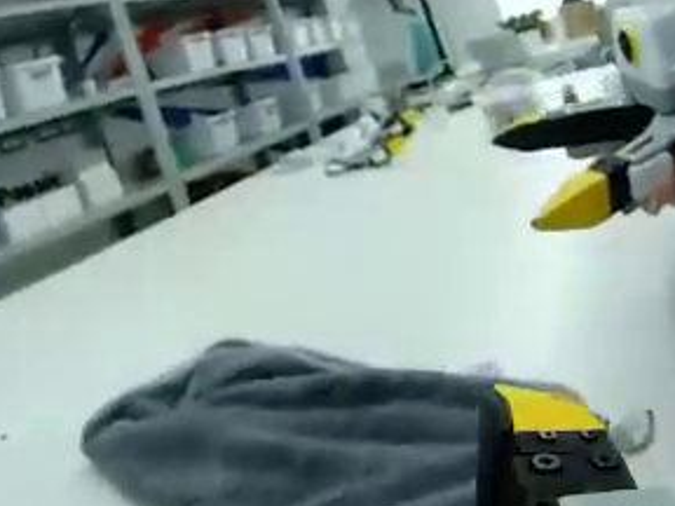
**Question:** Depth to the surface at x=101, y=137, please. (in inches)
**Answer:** 112.3

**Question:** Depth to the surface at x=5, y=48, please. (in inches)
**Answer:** 89.5

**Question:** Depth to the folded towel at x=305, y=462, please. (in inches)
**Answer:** 11.0

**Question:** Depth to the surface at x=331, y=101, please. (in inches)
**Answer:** 171.6

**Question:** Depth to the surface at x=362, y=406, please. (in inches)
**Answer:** 12.6

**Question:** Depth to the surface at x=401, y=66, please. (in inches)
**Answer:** 221.2

